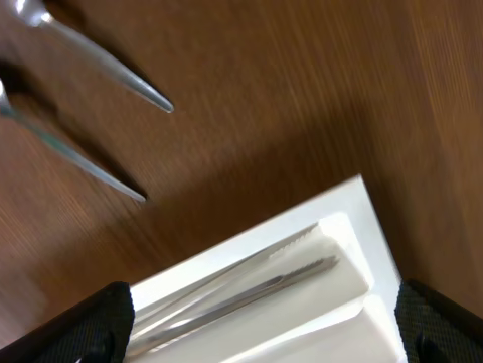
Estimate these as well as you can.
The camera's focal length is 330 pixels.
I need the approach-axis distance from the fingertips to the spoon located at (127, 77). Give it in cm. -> 16.1 cm
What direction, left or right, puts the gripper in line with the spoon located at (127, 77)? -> left
